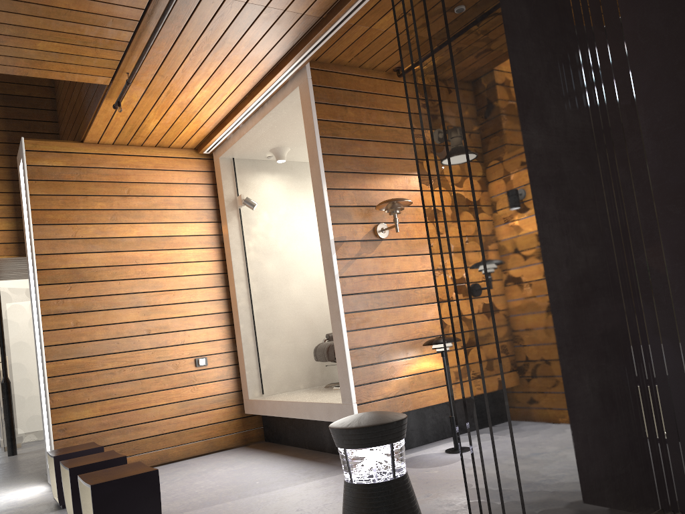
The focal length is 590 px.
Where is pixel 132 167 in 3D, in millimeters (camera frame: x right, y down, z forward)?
(-2026, -1149, 5724)

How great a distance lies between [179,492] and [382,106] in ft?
11.0

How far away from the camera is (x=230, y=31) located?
12.9ft

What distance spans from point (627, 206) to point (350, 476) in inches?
54.5

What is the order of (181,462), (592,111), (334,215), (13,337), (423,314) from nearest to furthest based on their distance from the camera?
1. (592,111)
2. (334,215)
3. (423,314)
4. (181,462)
5. (13,337)

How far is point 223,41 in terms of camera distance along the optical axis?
4.05 metres

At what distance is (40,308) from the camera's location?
513cm

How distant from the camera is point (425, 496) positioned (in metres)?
3.35

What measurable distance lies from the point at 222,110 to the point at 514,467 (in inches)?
170

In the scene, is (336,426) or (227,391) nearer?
(336,426)

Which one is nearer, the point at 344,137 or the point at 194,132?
the point at 344,137

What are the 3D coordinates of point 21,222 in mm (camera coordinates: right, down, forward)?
(-3360, -671, 6207)

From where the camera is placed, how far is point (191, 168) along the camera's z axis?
6.04 metres

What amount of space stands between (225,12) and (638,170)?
106 inches

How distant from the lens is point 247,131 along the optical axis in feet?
17.8

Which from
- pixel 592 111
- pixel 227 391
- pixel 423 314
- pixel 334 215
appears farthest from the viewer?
pixel 227 391

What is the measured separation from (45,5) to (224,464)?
3656mm

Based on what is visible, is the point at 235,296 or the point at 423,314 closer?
the point at 423,314

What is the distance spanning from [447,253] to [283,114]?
11.9 ft

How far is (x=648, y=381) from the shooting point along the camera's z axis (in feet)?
6.82

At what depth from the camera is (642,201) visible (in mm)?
2223

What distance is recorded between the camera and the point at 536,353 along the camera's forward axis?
1790 millimetres

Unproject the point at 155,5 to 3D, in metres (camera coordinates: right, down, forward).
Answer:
(-1.12, -1.68, 3.54)
